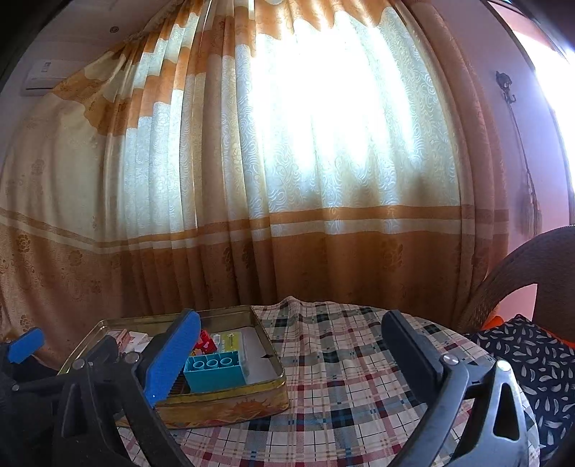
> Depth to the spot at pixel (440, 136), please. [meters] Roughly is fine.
That's 0.38 meters.
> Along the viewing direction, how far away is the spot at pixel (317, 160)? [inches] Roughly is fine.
21 inches, roughly.
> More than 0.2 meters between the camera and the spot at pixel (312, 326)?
Yes
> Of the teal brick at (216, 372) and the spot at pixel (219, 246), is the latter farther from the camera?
Yes
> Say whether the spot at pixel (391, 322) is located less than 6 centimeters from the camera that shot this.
No
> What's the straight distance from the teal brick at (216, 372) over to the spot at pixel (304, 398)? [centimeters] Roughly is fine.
My estimate is 10 centimeters.
